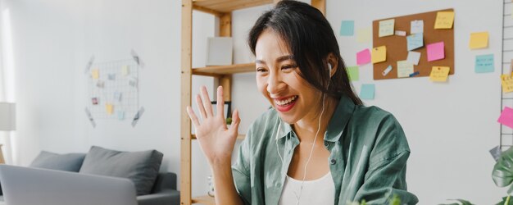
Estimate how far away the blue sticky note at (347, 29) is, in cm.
286.1
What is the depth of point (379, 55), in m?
2.736
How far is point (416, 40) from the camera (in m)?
2.621
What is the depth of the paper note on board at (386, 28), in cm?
271.3
